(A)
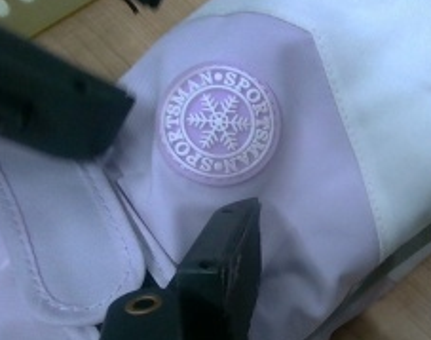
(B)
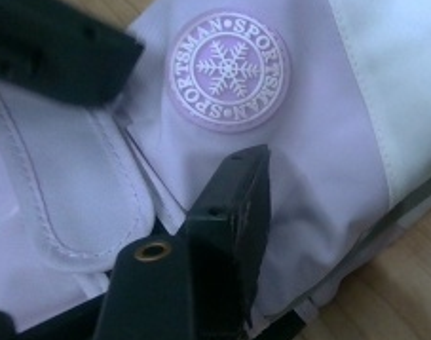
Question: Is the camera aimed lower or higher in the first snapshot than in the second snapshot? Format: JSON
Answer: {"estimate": "higher"}

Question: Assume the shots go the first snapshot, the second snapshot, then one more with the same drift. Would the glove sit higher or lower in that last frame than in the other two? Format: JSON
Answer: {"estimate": "higher"}

